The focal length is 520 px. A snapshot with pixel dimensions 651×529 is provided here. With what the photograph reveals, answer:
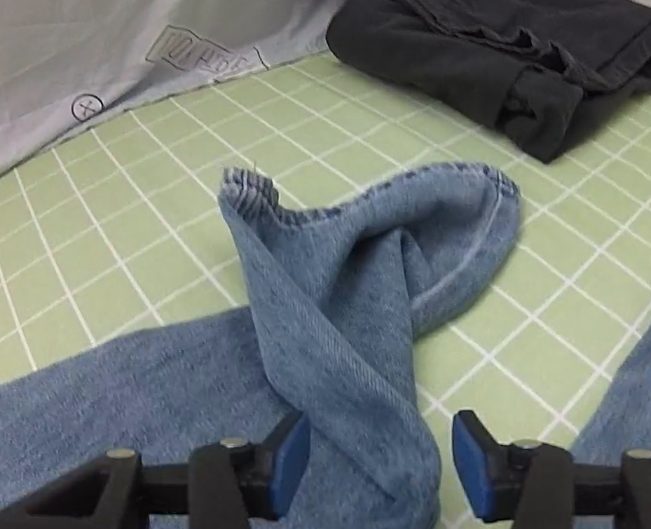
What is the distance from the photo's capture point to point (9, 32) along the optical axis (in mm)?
348

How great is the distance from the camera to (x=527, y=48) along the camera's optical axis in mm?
364

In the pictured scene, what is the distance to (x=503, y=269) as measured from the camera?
0.290 metres

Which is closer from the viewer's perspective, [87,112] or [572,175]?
[572,175]

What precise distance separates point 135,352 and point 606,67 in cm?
45.3

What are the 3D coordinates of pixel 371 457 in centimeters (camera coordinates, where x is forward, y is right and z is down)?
(20.3, 1.8, 7.9)

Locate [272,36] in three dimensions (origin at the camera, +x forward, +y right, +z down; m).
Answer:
(0.490, -0.058, -0.230)

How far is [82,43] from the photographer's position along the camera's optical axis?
395mm

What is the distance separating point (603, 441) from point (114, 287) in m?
0.277

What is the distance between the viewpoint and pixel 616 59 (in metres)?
0.416

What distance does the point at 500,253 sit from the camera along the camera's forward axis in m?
0.285

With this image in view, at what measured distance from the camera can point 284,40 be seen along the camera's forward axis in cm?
49.6

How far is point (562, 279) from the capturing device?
0.927 feet

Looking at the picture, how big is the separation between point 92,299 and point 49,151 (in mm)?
196

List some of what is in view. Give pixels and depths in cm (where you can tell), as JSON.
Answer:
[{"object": "dark garment", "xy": [508, 43], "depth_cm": 36.6}, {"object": "twisted denim leg", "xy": [347, 339]}]

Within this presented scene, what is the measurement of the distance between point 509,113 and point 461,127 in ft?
0.142

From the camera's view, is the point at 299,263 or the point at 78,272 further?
the point at 78,272
